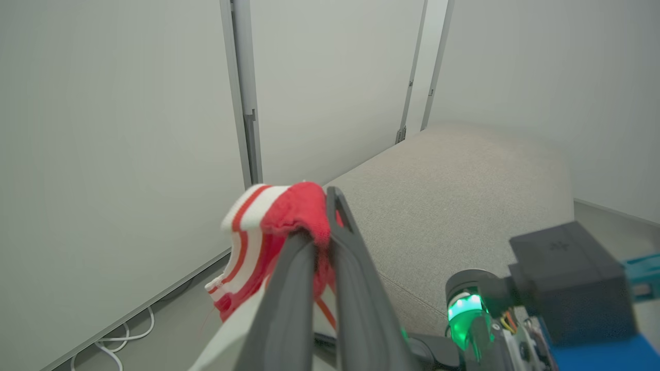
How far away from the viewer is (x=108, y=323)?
0.574m

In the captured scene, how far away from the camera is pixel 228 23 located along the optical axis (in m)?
0.582

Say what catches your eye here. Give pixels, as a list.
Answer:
- cuff (258, 211)

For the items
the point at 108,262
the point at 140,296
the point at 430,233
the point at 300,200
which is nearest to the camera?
the point at 300,200

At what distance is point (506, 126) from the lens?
1265mm

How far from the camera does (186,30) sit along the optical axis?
516 mm

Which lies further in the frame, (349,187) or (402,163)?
(402,163)

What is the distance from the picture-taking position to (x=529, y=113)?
1.181 metres

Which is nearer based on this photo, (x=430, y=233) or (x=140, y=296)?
(x=430, y=233)

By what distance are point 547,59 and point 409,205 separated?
1098 mm

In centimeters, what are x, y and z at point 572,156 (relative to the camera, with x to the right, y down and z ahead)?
(114.0, -10.3, 114.6)

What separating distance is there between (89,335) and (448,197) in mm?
898

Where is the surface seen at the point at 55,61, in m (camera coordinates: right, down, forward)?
(-0.445, -0.191, 0.376)

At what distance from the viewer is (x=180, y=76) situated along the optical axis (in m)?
0.537

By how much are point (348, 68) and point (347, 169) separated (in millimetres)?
481

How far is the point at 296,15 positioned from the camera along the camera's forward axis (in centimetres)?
71.3

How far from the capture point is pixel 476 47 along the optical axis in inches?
47.87

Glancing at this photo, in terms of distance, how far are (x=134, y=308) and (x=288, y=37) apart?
0.838 meters
